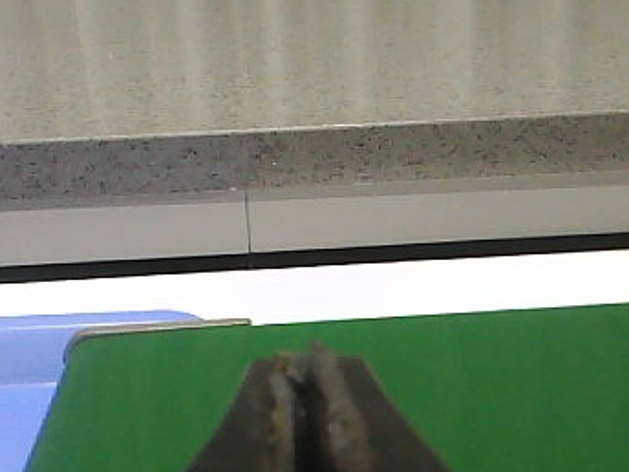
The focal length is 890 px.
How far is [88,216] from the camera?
576 millimetres

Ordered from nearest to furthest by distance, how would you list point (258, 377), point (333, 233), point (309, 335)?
point (258, 377) → point (309, 335) → point (333, 233)

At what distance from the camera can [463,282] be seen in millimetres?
556

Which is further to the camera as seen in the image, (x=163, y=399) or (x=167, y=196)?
(x=167, y=196)

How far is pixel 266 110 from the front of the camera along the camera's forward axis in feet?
1.90

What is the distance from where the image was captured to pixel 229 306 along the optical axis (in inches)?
21.41

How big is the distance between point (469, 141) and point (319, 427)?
0.47m

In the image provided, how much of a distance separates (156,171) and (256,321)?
0.12 meters

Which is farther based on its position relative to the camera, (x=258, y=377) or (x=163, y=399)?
(x=163, y=399)

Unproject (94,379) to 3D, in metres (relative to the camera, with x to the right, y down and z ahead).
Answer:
(-0.087, 0.057, 0.355)

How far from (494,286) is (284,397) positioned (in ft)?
1.52

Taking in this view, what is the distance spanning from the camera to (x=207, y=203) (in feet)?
1.89

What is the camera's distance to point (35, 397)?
1.501 ft

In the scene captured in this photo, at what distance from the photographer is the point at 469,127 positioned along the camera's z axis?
0.55 m

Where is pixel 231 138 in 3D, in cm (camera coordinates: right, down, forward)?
(-5.1, -6.0, 54.8)

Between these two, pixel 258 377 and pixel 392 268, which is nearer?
pixel 258 377

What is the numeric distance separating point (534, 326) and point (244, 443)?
0.991ft

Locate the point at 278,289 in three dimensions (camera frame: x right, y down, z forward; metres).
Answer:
(-0.022, 0.034, 0.560)

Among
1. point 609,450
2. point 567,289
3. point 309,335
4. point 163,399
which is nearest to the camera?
point 609,450

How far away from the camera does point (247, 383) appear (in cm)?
10.7

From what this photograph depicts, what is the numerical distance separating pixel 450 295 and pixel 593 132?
0.13 metres

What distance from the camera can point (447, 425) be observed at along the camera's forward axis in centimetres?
32.1

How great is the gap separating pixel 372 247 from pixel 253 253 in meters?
0.08
